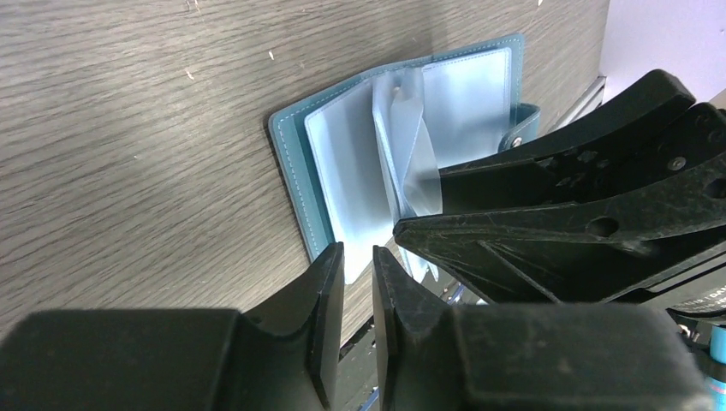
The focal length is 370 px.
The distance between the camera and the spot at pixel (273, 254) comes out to 0.172 m.
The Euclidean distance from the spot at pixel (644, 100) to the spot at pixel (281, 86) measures 0.148 m.
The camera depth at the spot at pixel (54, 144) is 0.103 m.
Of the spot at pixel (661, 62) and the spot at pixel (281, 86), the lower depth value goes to the spot at pixel (281, 86).
